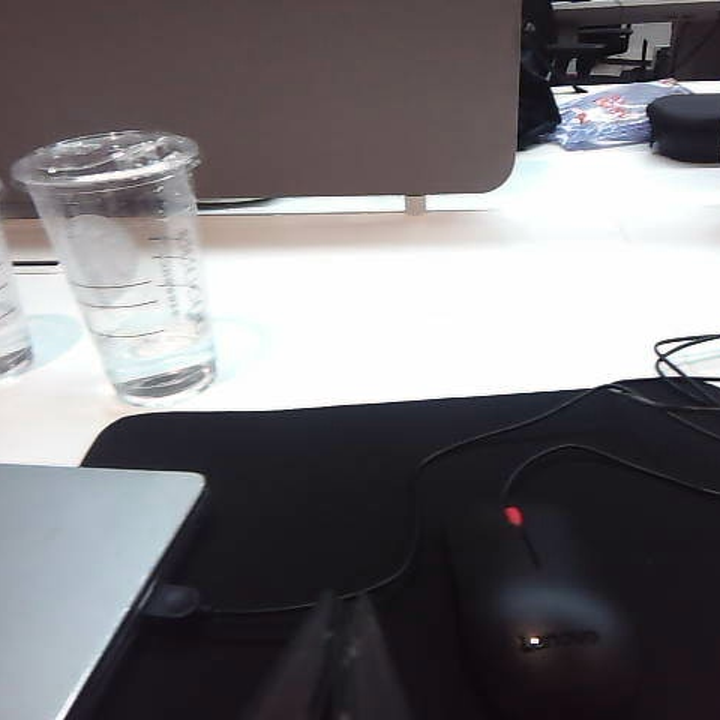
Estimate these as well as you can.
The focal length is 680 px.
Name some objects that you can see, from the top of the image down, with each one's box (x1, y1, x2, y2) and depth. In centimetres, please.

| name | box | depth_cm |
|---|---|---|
| clear plastic bag | [554, 80, 692, 150] | 92.9 |
| clear plastic cup | [12, 130, 214, 405] | 34.9 |
| black computer mouse | [448, 504, 638, 720] | 21.9 |

